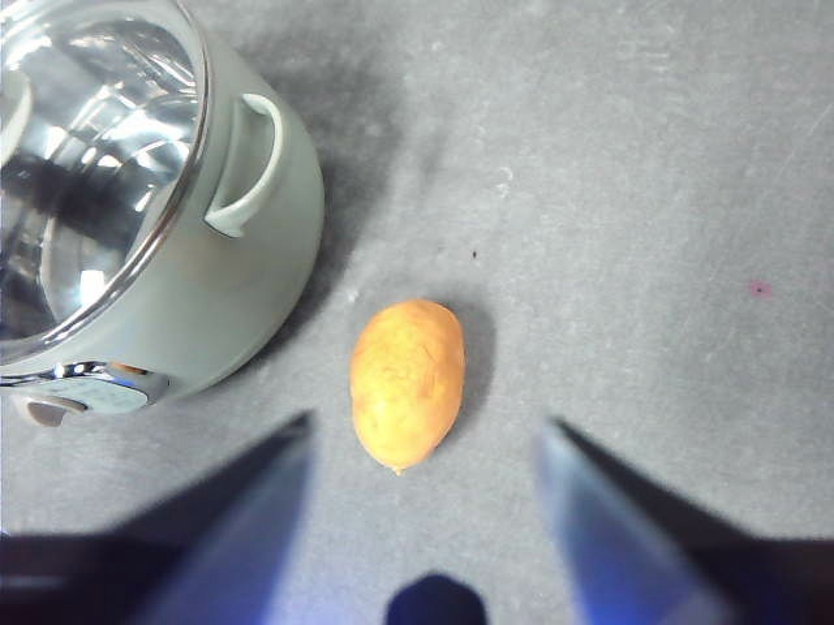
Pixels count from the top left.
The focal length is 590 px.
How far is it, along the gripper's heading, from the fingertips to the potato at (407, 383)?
0.152 metres.
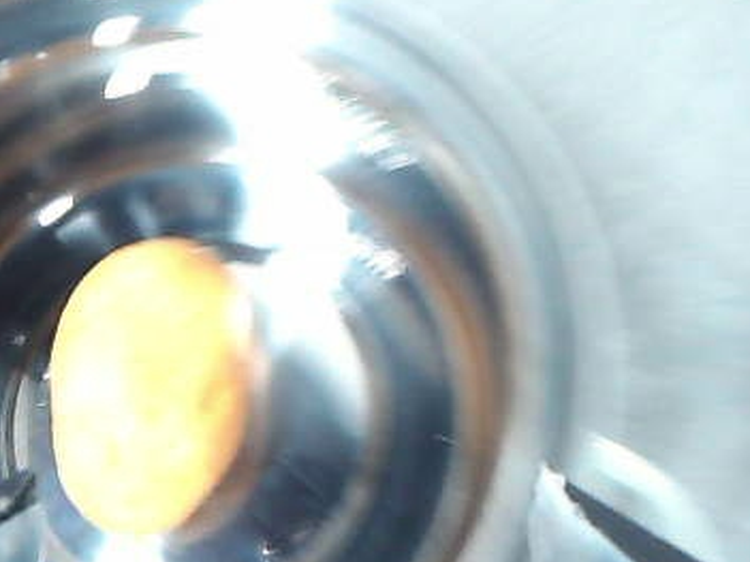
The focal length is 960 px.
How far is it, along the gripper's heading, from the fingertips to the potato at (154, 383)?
0.126 metres.
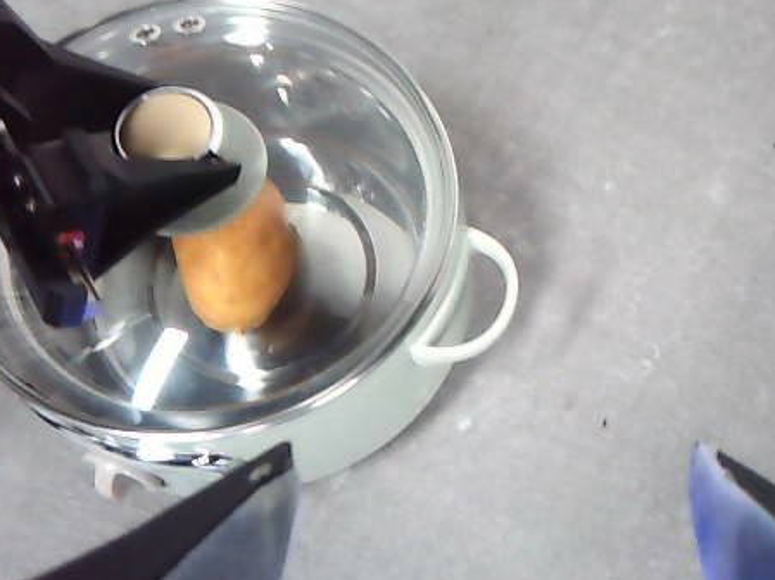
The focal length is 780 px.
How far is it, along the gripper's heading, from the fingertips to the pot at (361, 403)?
0.212 metres.
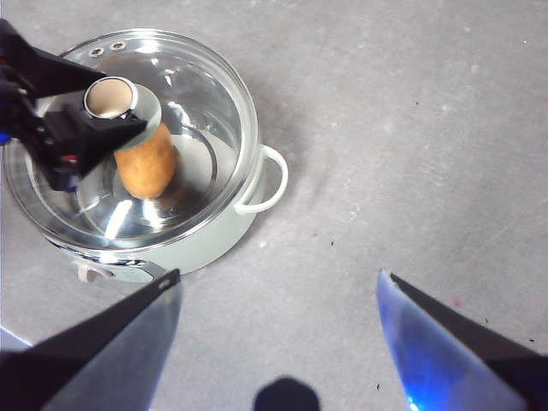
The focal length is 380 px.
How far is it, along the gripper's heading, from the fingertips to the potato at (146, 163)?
0.267 metres.
